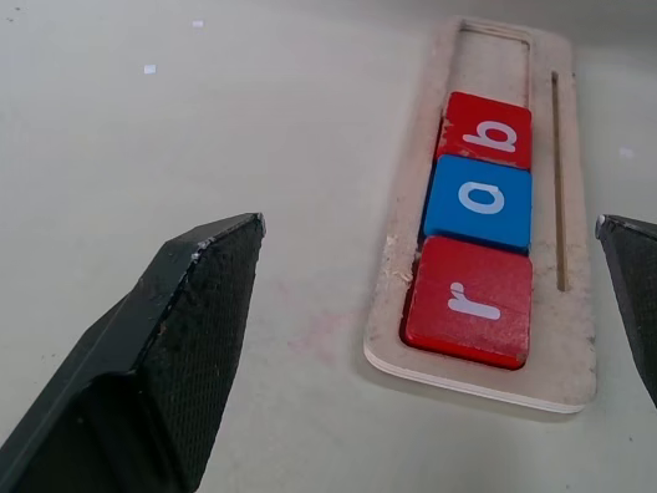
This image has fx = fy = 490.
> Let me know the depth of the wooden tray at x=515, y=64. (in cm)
Approx. 21.3 cm
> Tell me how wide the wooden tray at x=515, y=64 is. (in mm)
Approx. 62 mm
